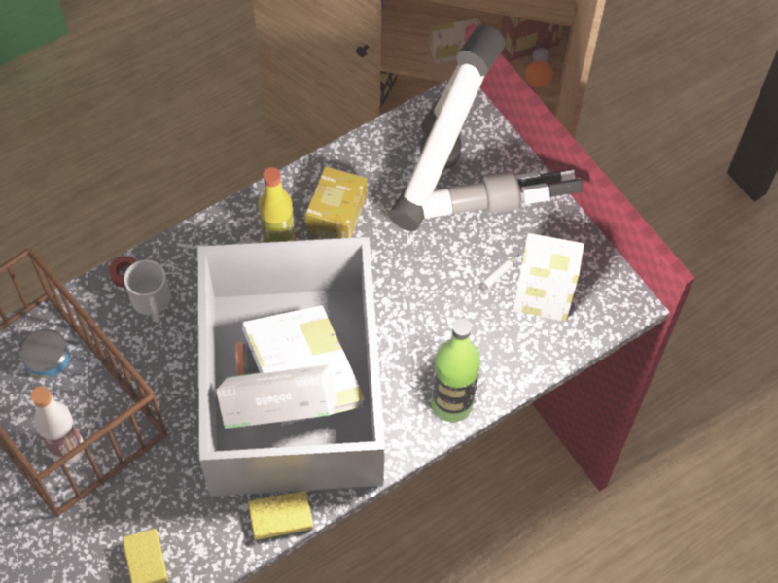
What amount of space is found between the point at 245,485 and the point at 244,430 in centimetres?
12.3

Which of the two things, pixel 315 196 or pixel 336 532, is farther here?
pixel 336 532

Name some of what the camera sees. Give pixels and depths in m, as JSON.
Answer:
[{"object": "can", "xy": [45, 353], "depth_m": 2.510}, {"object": "box", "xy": [336, 204], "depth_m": 2.627}]

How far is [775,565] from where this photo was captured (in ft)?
10.957

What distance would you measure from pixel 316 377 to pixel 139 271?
47.7 cm

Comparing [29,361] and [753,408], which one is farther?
[753,408]

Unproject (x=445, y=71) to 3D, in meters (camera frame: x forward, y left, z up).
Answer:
(3.625, -0.147, 0.568)

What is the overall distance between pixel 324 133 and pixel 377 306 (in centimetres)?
124.8

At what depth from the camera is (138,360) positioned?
2.543 metres

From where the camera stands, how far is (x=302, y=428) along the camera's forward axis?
8.142 feet

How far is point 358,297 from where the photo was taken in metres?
2.608

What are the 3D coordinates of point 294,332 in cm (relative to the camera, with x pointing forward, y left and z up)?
(246.2, 16.6, -7.2)

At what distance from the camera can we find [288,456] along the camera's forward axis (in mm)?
2286

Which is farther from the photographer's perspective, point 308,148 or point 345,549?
point 308,148

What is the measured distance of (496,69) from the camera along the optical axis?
2.730 m

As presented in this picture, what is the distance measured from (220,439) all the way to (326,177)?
1.776 feet

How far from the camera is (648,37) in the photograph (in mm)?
4088

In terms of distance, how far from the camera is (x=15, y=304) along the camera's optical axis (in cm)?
364.5
